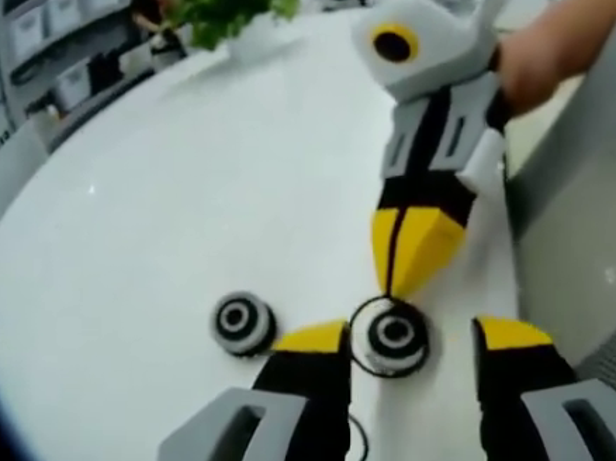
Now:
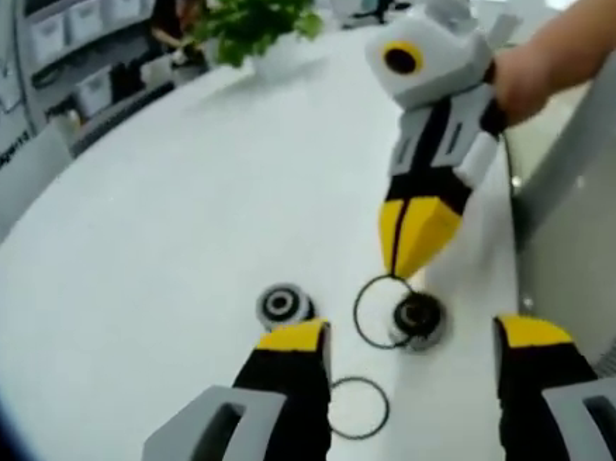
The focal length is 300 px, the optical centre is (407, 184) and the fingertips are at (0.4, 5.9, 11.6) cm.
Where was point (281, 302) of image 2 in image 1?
[236, 316]
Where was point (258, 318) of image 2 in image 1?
[211, 335]
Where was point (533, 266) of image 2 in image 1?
[526, 266]
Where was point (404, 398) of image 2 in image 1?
[387, 430]
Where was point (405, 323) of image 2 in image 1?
[384, 344]
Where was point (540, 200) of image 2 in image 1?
[536, 193]
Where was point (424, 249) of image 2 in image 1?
[423, 267]
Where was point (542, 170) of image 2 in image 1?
[537, 158]
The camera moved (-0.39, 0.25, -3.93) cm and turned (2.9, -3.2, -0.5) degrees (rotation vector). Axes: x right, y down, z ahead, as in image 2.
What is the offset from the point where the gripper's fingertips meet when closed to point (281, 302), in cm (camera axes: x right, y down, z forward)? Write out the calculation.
Match in image 1: (236, 316)
Lens distortion: too large to triangulate
Estimated depth: about 19.0 cm
Right of the camera: about -9.0 cm
Down from the camera: about 8.5 cm
Offset = (right, down, depth) - fingertips = (-9.0, 8.5, 19.0) - (0.4, 5.9, 11.6) = (-9.4, 2.6, 7.4) cm
Between the fingers? no
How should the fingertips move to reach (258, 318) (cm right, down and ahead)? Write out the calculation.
Match in image 1: (211, 335)
Lens distortion: too large to triangulate
Estimated depth: about 18.0 cm
Right of the camera: about -10.7 cm
Down from the camera: about 9.6 cm
Offset = (right, down, depth) - fingertips = (-10.7, 9.6, 18.0) - (0.4, 5.9, 11.6) = (-11.1, 3.7, 6.4) cm
Between the fingers? no
